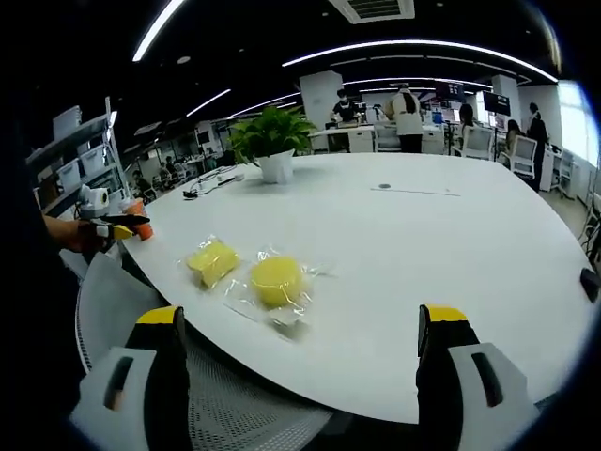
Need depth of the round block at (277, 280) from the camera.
27.0 cm
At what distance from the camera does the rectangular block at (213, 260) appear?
34.4 cm
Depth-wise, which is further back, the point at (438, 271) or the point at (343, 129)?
The point at (343, 129)
